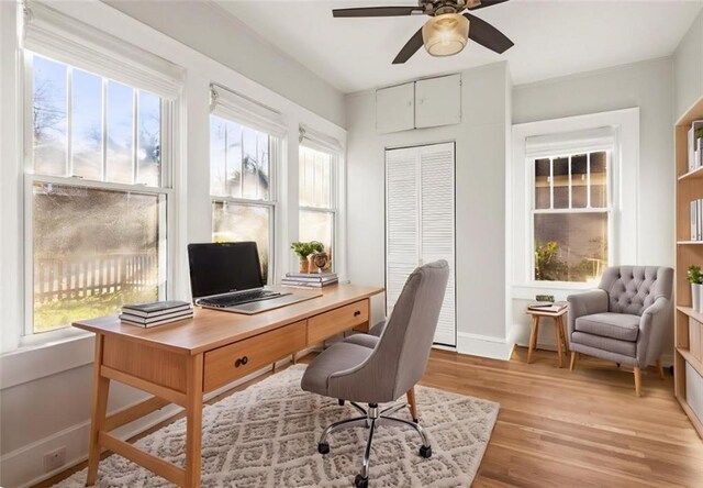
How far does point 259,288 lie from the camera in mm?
2572

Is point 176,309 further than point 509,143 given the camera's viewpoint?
No

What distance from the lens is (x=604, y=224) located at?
3.78 meters

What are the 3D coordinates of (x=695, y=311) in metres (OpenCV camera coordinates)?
(2.18, 0.43, 2.45)

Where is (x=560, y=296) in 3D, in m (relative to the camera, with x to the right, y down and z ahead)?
(2.10, 0.52, 3.89)

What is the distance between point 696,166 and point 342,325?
7.88 feet

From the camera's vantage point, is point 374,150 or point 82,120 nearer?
point 82,120

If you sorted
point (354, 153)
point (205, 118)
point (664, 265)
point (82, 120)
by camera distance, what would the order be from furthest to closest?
point (354, 153), point (664, 265), point (205, 118), point (82, 120)

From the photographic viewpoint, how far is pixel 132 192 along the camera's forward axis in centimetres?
232

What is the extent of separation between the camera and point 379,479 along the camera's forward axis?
181 cm

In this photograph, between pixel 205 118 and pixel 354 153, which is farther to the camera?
pixel 354 153

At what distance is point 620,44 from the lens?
3.21m

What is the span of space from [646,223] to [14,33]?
4596mm

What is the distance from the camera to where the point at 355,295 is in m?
2.51

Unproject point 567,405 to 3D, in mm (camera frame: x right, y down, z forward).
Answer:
(1477, 1101, 2646)

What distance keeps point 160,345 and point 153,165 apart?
145 centimetres

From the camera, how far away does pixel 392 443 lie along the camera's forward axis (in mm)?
2117

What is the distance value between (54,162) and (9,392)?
1.10 m

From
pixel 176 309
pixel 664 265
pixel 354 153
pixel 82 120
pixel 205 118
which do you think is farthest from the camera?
pixel 354 153

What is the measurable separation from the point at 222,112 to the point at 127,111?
2.15ft

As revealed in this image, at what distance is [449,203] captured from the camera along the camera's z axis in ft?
12.7

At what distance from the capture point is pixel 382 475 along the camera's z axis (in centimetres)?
184

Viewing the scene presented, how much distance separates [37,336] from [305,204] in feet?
7.95
